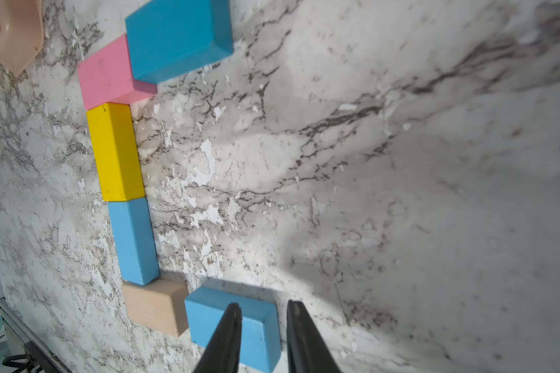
Assuming the camera doesn't move, which way should the tan block located at column 154, row 309 be pushed sideways so it sits in the horizontal centre of the image? -> right
with the teal block located at column 178, row 37 as reference, is the end light blue block located at column 259, row 333 up or down in the image -> down
Compared with the tan block located at column 154, row 309, is the pink block located at column 103, row 71 down or up in the picture? -> up
The spine light blue block located at column 134, row 241 is the target. Which way does the end light blue block located at column 259, row 333 have to move in the image to reach it, right or left? -> left
Which side of the image would the pink block located at column 103, row 71 move toward on its way to the end light blue block located at column 259, row 333, the left or the right? -> right
